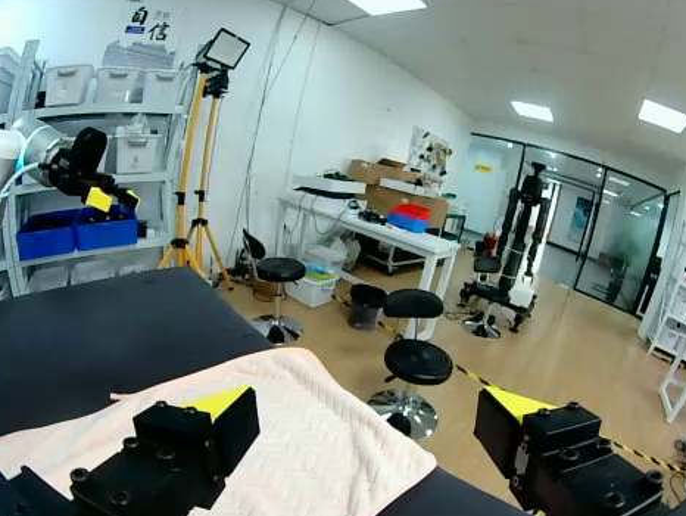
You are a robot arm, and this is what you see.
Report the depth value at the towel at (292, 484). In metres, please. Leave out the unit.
0.29
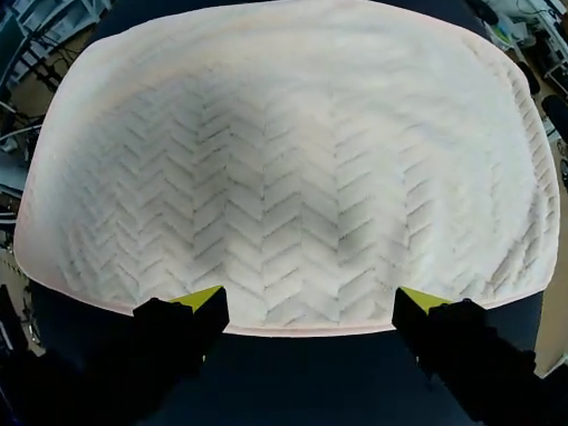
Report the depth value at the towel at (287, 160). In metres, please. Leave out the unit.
0.16
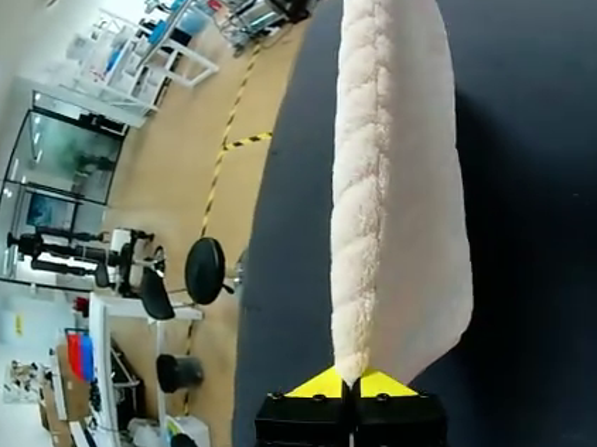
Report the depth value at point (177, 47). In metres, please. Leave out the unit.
2.33
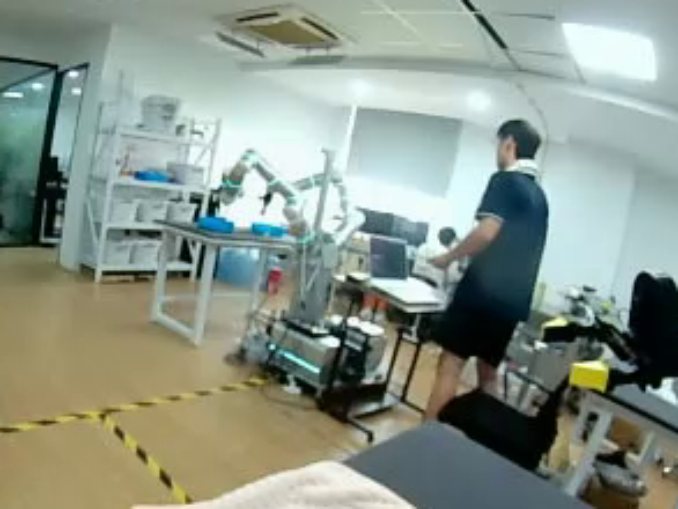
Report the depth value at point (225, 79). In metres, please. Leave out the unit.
4.28
